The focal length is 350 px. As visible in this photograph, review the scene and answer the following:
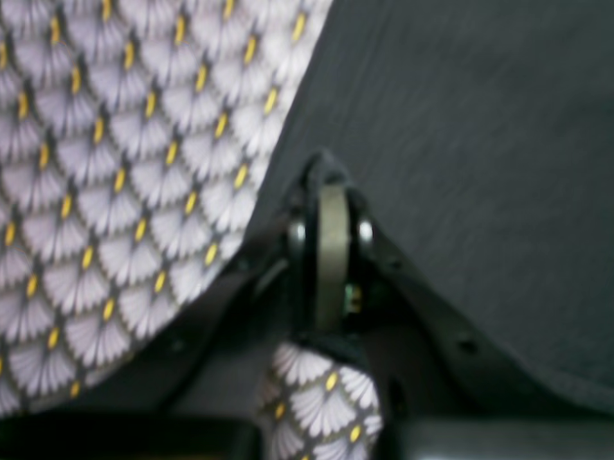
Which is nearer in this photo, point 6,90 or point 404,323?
point 404,323

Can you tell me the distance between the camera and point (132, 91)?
17.9cm

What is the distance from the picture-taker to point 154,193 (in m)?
0.176

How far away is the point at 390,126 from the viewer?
6.95 inches

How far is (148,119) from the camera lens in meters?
0.178

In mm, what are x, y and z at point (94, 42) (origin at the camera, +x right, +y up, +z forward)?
(-107, 95, 181)

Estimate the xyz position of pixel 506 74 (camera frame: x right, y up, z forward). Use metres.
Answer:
(0.104, 0.081, 0.177)

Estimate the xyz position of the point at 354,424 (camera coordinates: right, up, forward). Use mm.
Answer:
(23, -94, 166)

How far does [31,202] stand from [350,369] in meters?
0.177

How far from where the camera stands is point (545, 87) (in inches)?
6.95

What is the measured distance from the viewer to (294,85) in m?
0.178

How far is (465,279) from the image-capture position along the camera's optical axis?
17.2cm

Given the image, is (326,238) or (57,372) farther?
(57,372)

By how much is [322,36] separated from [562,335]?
7.65 inches

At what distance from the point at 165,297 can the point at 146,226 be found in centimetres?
3.6

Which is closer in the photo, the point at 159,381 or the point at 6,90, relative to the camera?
the point at 159,381

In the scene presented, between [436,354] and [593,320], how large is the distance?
6.46 inches

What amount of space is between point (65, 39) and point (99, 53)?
0.019m

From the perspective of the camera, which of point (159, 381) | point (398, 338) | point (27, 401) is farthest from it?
point (27, 401)

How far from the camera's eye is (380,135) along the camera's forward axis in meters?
0.176

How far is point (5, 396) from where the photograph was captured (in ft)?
0.549

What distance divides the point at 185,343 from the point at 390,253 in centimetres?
5.3

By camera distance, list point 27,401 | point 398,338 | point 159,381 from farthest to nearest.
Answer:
point 27,401 > point 398,338 > point 159,381
